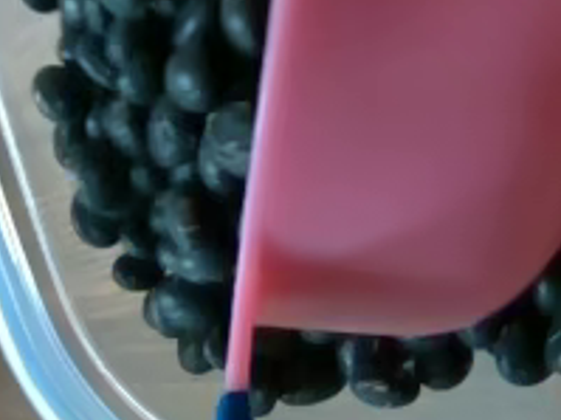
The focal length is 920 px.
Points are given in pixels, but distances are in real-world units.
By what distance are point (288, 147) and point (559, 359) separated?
49 mm

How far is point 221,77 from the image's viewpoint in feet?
0.380

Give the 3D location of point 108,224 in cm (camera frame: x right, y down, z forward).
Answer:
(-2.6, 0.2, 13.9)

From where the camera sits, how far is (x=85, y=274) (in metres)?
0.253

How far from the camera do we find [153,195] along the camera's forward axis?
0.439 ft

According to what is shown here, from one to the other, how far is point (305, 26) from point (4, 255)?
0.082 m

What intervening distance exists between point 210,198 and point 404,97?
0.042 meters

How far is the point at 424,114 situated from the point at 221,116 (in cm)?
3.3

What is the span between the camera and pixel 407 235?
0.094 m

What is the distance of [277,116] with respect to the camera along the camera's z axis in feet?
0.289

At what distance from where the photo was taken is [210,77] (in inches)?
4.54

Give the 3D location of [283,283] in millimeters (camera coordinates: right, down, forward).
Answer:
(0, 8, 95)

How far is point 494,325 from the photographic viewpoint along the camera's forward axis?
4.70 inches

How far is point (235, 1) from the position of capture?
0.365 ft

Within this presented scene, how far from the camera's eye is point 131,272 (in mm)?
147

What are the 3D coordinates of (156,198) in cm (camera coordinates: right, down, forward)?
(-1.8, -0.2, 13.4)
